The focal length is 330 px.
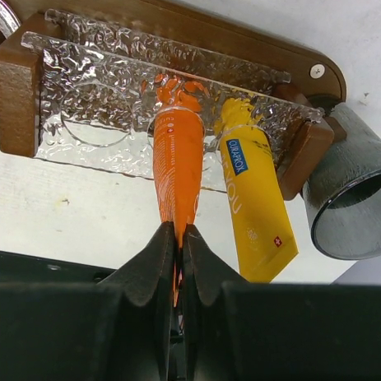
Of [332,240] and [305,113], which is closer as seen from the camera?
[305,113]

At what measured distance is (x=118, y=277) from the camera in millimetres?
83

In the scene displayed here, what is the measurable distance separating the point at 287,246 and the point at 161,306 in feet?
0.25

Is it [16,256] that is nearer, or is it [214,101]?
[214,101]

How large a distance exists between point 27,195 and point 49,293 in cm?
34.0

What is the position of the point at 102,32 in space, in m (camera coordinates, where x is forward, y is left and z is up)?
(0.209, 0.058, 0.103)

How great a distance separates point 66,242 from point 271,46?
0.31 metres

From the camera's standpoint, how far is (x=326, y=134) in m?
0.20

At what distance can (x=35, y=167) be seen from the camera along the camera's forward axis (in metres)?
0.31

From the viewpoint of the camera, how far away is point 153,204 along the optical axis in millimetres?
363

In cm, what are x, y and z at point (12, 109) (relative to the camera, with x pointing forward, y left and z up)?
(16.2, 9.1, 4.2)

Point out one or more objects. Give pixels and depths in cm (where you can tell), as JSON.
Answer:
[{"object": "yellow toothpaste tube", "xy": [251, 199], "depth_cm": 15.9}, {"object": "orange toothpaste tube", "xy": [178, 170], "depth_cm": 15.1}, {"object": "clear textured rack", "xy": [104, 91]}]

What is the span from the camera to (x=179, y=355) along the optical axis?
384 millimetres

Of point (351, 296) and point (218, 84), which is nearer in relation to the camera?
point (351, 296)

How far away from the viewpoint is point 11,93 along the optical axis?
0.514ft

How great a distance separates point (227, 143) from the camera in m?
0.20

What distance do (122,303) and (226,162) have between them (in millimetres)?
153

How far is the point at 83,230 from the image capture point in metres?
0.38
